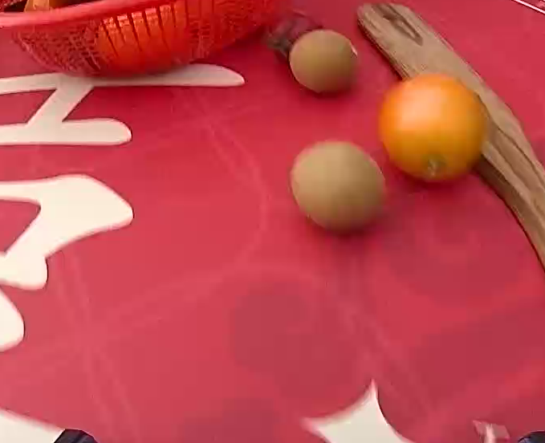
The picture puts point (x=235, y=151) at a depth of 0.175 meters.
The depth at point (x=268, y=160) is 0.171 meters.
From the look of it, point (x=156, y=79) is 0.209 meters from the camera.
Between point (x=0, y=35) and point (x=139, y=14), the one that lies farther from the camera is point (x=0, y=35).
